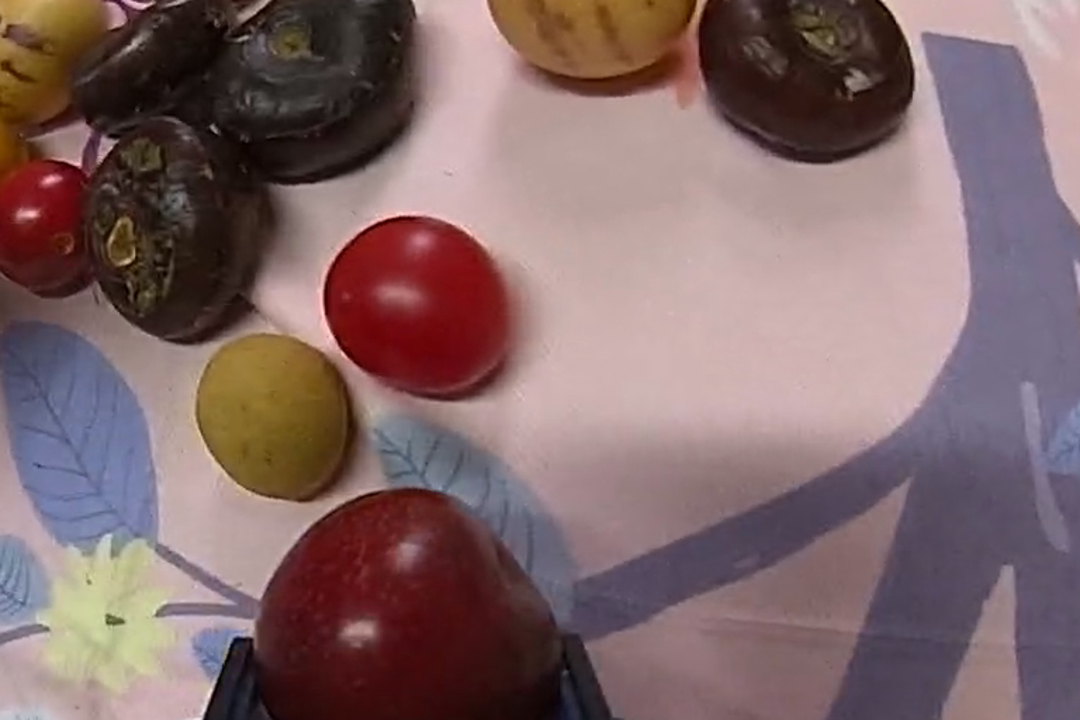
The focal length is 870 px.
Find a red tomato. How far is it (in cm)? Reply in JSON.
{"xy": [415, 303], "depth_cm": 14.0}
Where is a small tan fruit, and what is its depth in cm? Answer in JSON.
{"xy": [270, 398], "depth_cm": 14.2}
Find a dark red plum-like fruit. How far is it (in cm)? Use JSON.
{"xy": [408, 634], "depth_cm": 9.9}
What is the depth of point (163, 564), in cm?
16.4
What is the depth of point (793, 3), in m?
0.14
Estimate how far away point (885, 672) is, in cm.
11.9
